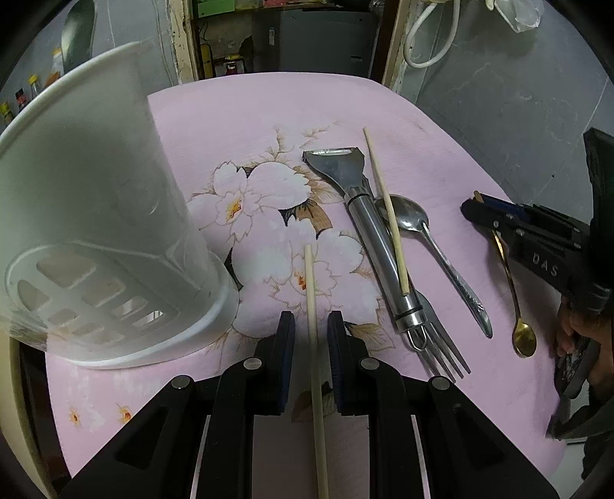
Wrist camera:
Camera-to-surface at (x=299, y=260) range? ~0.144 m
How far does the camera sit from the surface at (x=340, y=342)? ~0.092 m
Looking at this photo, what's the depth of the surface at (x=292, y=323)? ~0.114 m
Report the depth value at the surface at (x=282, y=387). ~0.072 m
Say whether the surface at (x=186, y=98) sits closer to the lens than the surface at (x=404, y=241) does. No
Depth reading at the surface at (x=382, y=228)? ~0.148 m
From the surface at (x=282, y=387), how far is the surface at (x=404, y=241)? ~0.128 m
